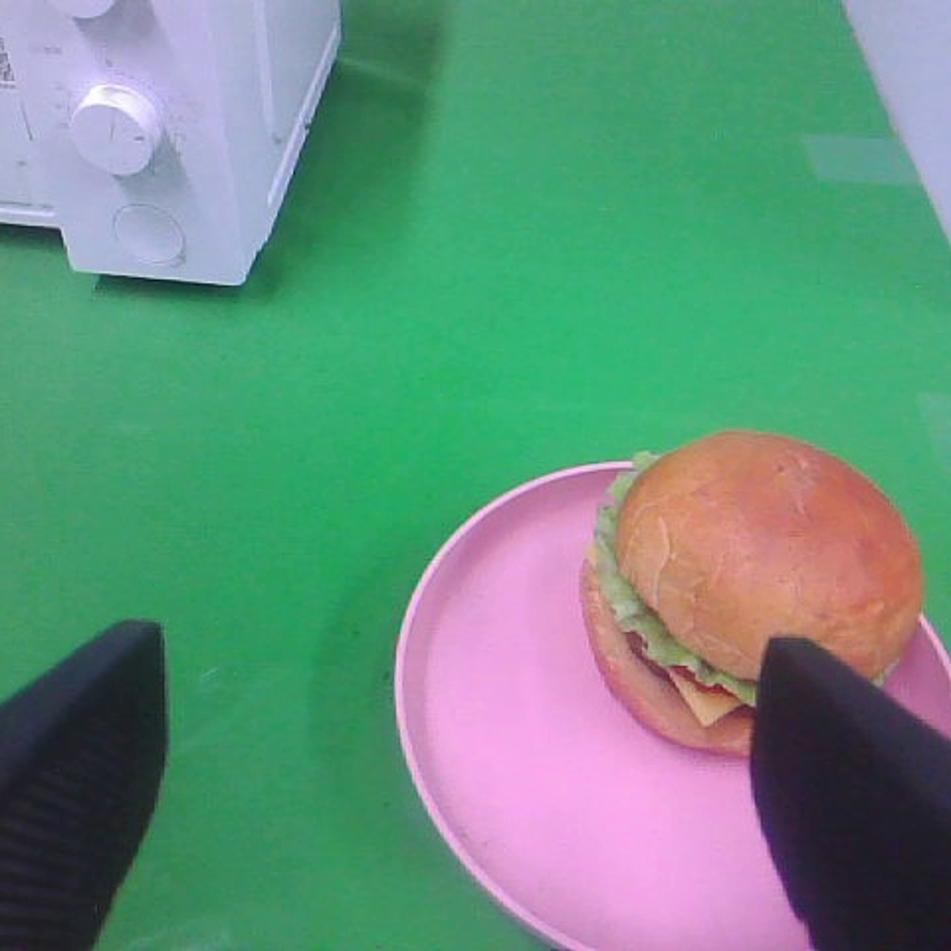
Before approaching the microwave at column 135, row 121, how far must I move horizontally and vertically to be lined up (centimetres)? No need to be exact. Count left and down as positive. +14, -5
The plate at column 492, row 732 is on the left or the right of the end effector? right
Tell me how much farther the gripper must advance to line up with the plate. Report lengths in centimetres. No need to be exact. 21
